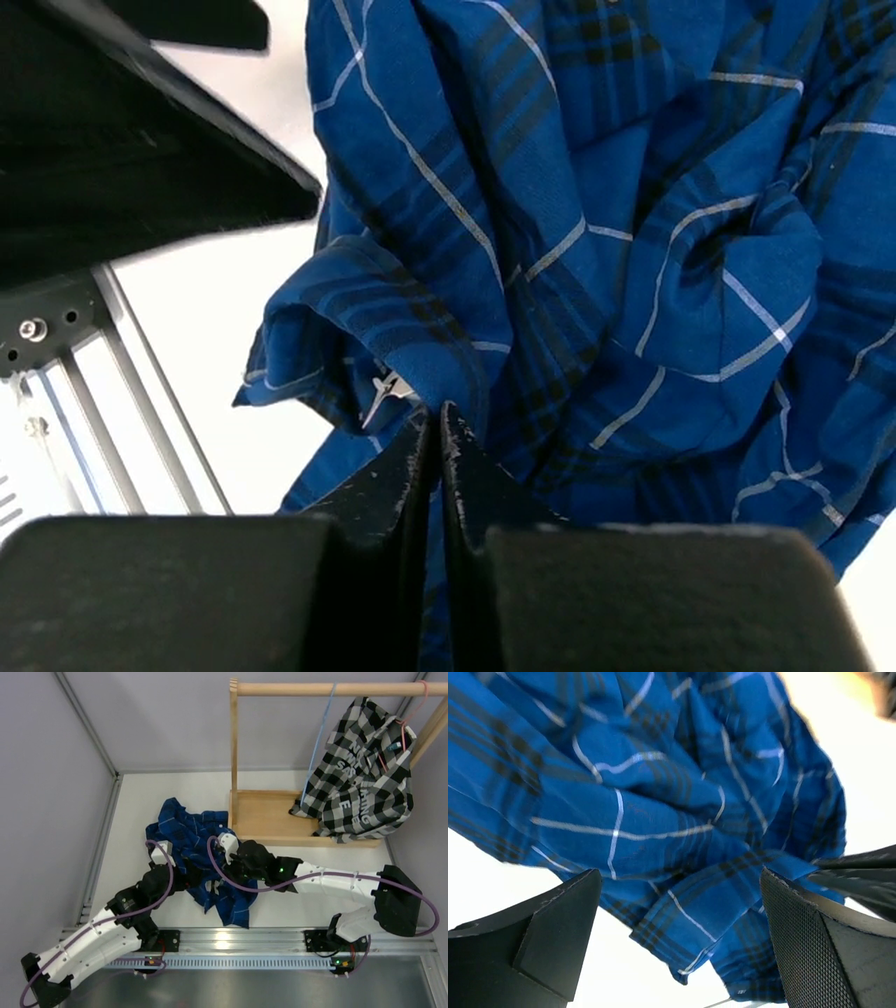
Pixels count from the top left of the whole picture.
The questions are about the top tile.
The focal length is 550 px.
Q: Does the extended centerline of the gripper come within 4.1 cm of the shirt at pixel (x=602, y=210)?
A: no
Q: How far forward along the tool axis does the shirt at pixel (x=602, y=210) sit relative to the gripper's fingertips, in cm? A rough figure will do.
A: 10 cm
